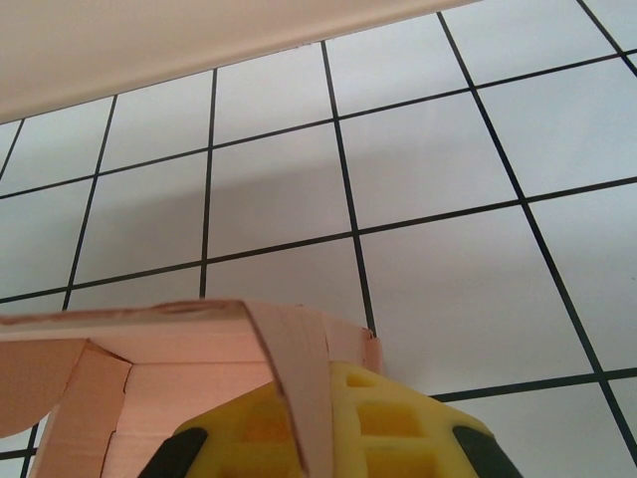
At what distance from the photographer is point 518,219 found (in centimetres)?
22.5

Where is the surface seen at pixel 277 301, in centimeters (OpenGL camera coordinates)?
(-2.4, -3.4, -23.1)

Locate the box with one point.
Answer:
(149, 343)

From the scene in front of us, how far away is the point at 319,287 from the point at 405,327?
54 mm

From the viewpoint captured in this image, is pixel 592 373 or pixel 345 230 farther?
pixel 345 230

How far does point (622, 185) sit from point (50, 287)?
14.57 inches

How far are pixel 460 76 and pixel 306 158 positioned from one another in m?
0.130

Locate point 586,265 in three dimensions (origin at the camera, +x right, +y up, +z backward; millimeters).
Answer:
(141, -12, -204)

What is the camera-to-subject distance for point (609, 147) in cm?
23.4

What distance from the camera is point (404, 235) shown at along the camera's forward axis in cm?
23.5

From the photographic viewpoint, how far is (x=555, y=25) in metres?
0.293

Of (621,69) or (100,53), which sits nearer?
(621,69)

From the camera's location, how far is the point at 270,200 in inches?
10.57

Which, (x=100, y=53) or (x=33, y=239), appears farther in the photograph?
(x=100, y=53)

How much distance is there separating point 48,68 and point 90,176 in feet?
0.486

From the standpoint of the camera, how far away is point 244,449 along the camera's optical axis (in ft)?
0.194

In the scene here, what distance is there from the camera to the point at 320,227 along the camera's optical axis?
0.820 ft

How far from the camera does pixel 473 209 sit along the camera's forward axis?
23.4 centimetres
